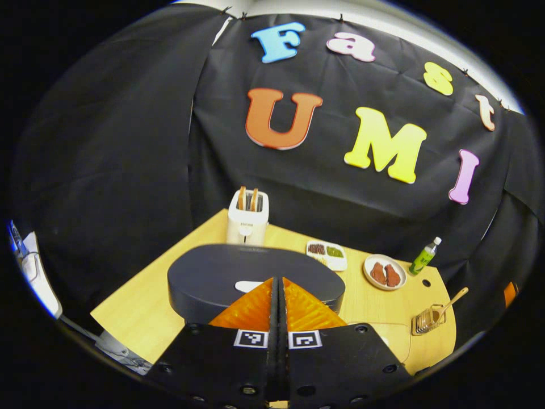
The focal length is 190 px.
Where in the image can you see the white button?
(245,286)

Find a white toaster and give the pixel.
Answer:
(247, 218)

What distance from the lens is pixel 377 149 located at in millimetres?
605

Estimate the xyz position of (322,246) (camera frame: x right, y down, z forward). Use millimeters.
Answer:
(187, 178, 645)

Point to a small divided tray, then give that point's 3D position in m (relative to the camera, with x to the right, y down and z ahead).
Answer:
(326, 254), at (0.190, 0.200, 0.600)

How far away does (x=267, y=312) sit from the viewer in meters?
0.09

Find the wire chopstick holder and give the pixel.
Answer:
[427,321]

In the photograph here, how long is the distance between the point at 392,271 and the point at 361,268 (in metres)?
0.13

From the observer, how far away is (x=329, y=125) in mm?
614

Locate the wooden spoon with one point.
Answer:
(455, 299)

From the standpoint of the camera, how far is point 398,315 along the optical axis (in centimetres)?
34.0

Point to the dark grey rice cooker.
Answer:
(217, 273)

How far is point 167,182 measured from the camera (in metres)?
0.70

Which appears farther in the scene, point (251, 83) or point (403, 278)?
point (251, 83)

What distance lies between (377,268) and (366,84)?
0.81 metres

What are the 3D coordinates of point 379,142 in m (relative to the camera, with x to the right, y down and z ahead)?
(0.420, -0.283, 0.593)

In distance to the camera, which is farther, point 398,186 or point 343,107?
point 398,186

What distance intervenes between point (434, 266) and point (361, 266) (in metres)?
0.53

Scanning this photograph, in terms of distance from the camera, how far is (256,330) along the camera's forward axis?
73 millimetres

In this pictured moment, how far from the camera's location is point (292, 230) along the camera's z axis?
32.21 inches

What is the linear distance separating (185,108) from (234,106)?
0.723ft

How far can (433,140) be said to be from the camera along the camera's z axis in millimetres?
504
